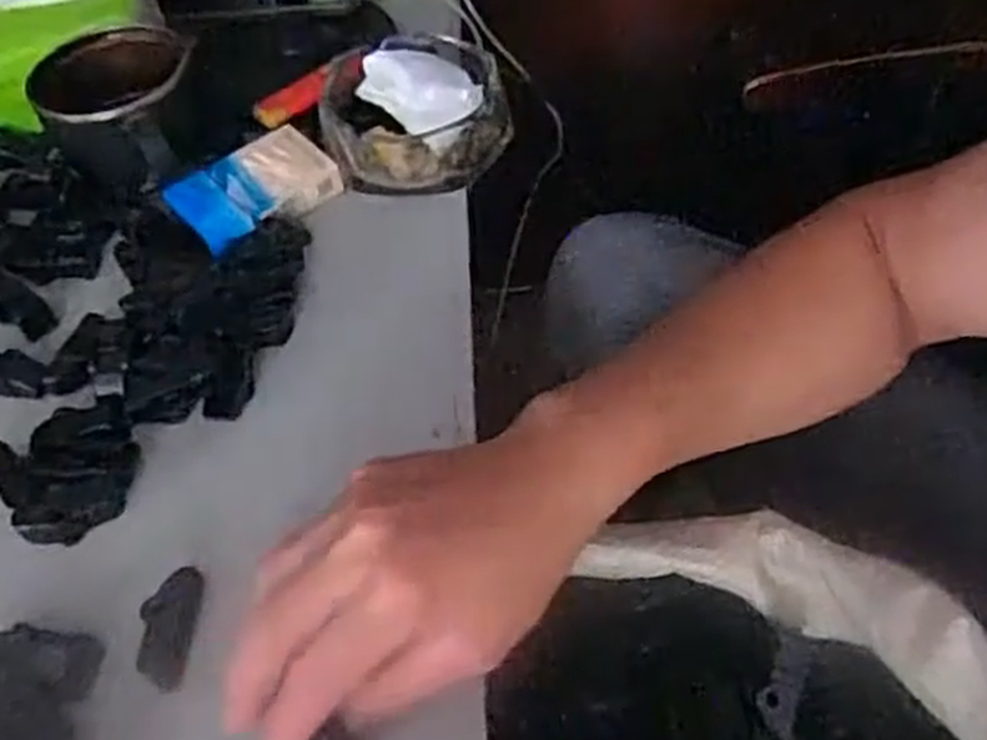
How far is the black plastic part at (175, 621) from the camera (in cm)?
40.9
